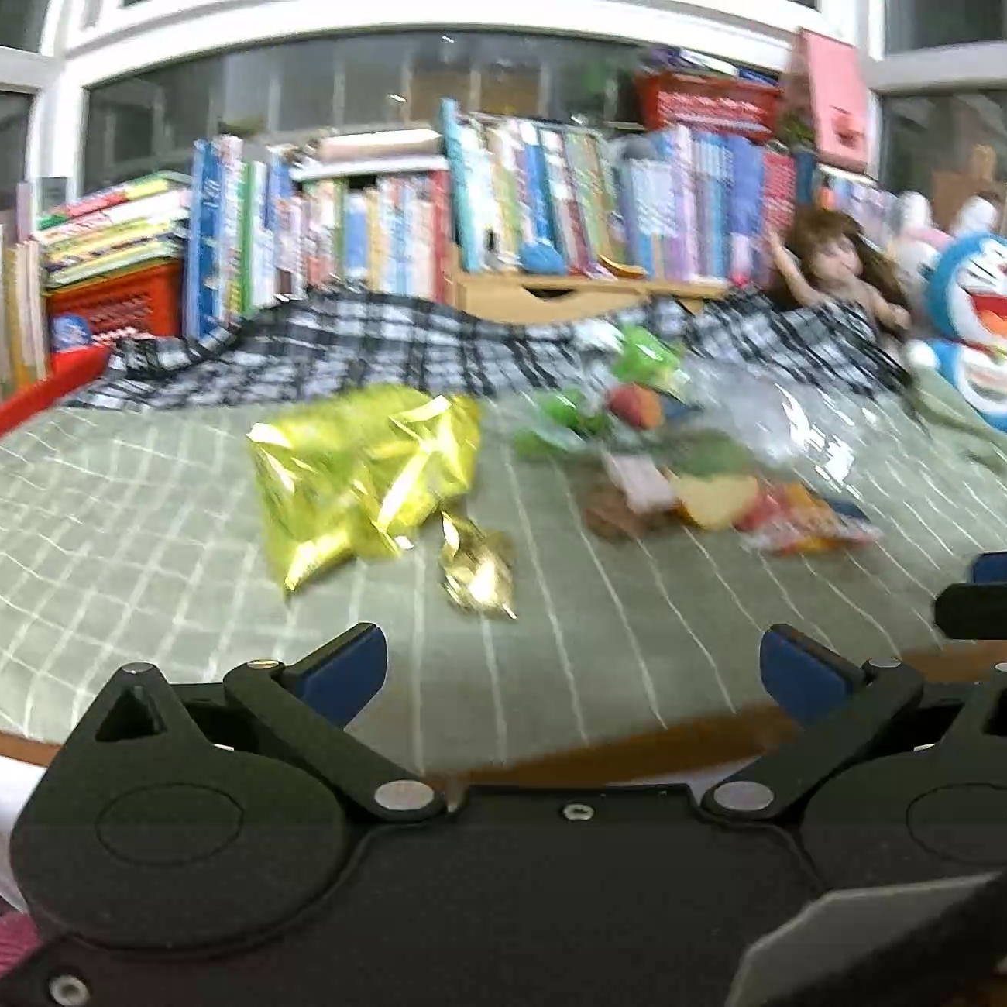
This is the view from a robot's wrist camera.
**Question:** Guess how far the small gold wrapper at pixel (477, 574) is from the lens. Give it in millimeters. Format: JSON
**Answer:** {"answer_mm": 255}

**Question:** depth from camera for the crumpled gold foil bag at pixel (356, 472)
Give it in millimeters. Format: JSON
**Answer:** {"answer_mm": 271}

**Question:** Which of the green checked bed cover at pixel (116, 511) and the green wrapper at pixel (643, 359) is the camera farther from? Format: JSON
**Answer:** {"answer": "green wrapper"}

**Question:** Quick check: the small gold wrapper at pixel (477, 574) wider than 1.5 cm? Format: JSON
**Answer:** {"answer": true}

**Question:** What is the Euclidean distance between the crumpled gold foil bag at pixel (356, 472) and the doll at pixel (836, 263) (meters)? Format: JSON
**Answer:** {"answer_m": 0.652}

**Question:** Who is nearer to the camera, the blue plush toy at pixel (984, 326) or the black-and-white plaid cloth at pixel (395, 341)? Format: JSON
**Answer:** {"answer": "blue plush toy"}

